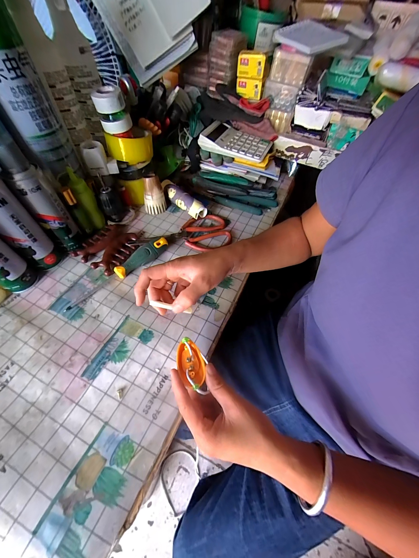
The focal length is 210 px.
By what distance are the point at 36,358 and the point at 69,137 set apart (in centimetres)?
37.3

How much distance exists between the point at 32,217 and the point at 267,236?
383mm

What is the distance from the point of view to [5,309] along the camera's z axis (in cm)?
33.6

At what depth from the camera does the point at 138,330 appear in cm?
32.2

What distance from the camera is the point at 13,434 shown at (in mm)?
249

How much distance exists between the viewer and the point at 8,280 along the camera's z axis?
331mm

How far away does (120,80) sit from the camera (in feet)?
1.286

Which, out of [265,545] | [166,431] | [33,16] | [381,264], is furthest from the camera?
[265,545]

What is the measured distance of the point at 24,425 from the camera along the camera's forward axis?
10.06 inches

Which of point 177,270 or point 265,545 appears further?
point 265,545

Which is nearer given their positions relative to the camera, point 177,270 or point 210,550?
point 177,270

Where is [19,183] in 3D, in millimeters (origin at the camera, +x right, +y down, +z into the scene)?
(-265, -133, 295)

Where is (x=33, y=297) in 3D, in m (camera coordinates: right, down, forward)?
(-0.298, 0.031, 0.357)

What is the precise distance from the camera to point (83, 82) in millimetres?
375

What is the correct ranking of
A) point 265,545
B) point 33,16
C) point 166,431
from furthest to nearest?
point 265,545
point 33,16
point 166,431

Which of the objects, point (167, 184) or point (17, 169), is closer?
point (17, 169)

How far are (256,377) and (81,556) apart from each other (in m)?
0.323

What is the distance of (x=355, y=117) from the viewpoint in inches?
17.87

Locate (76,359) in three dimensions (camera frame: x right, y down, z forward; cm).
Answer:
(-18.7, 11.4, 29.6)

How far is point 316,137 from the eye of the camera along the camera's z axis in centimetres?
51.6

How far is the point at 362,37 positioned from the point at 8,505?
96.5 centimetres

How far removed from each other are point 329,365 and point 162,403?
23.0cm

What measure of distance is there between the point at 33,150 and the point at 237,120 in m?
0.447
